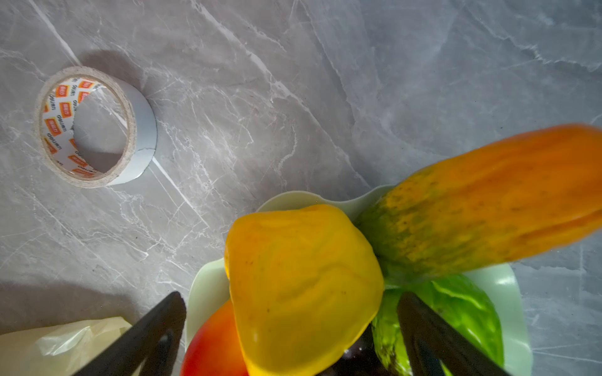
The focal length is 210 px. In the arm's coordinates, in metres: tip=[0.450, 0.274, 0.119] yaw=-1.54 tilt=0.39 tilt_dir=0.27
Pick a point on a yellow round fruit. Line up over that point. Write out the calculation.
Yellow round fruit: at (303, 279)
Going straight down, the gripper lands at: (291, 302)
Gap right in the image ~ 0.006 m
Gap up in the image ~ 0.018 m
Image right, in the arm's axes = (cos(yaw), sin(yaw)) = (cos(-1.54), sin(-1.54)) = (0.031, -1.000)
Image up, in the arm's axes = (-sin(yaw), cos(yaw)) = (1.000, 0.031)
Move = gap right * image right + gap up * image up = 0.006 * (0.031, -1.000) + 0.018 * (1.000, 0.031) = (0.018, -0.005) m
Target = tip + move = (0.450, 0.274) + (0.018, -0.005) = (0.468, 0.269) m
Distance to move = sqrt(0.018**2 + (-0.005)**2) = 0.019 m
Lined up to begin with (within 0.02 m)? 0.019 < 0.02, so yes
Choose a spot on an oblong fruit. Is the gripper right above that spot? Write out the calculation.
Oblong fruit: at (488, 201)
Going straight down, the gripper lands at: (291, 302)
Gap right in the image ~ 0.068 m
Gap up in the image ~ 0.046 m
Image right, in the arm's axes = (cos(yaw), sin(yaw)) = (cos(-1.54), sin(-1.54)) = (0.031, -1.000)
Image up, in the arm's axes = (-sin(yaw), cos(yaw)) = (1.000, 0.031)
Move = gap right * image right + gap up * image up = 0.068 * (0.031, -1.000) + 0.046 * (1.000, 0.031) = (0.048, -0.067) m
Target = tip + move = (0.450, 0.274) + (0.048, -0.067) = (0.498, 0.207) m
Distance to move = sqrt(0.048**2 + (-0.067)**2) = 0.082 m
Lined up (within 0.02 m)? 0.082 >= 0.02, so no
